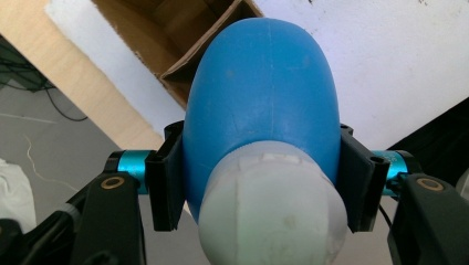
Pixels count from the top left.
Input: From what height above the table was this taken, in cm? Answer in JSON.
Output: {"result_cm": 37.8}
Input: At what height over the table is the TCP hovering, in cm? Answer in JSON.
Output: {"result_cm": 27.3}
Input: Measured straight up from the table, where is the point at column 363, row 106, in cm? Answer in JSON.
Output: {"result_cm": 0.0}
